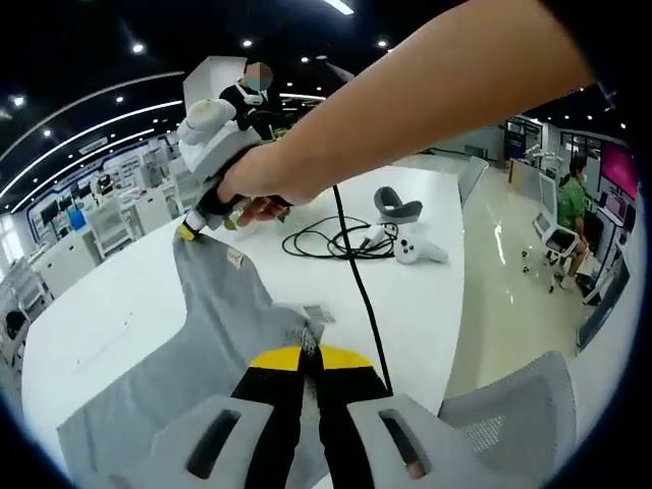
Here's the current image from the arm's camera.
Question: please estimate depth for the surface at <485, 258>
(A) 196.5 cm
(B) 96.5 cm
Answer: A

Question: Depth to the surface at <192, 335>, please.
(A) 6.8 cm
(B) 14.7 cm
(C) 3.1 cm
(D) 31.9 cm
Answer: D

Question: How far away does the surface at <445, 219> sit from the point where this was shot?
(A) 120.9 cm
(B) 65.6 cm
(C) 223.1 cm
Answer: B

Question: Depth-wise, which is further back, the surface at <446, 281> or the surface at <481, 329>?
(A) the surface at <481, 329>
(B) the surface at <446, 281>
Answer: A

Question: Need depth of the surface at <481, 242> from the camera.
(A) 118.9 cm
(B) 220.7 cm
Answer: B

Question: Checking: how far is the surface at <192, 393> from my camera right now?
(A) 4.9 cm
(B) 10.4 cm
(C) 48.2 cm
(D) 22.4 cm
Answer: D

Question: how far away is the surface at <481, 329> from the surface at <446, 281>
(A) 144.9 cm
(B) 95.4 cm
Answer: A

